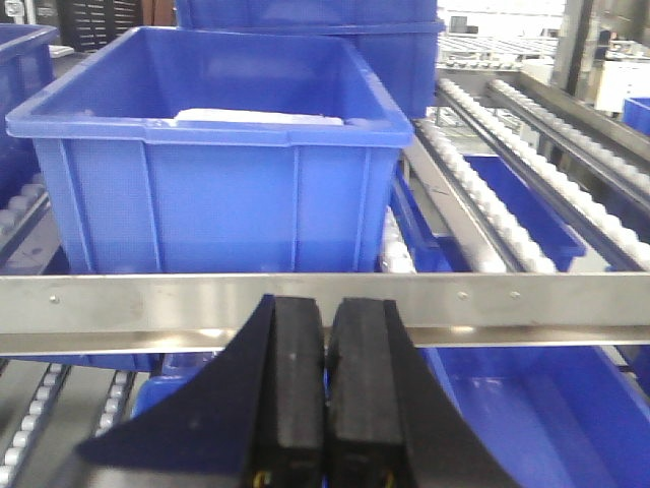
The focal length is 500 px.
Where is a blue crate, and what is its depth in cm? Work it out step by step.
Location: (213, 153)
Edge pixels: (36, 150), (400, 150)
Size in pixels = 400 - 36 = 364 px
Real size ≈ 32.3 cm
Distance = focal length × real size / size in pixels = 500 × 32.3 / 364 = 44.4 cm
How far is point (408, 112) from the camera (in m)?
0.958
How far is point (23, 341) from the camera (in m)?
0.475
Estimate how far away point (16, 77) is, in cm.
68.9
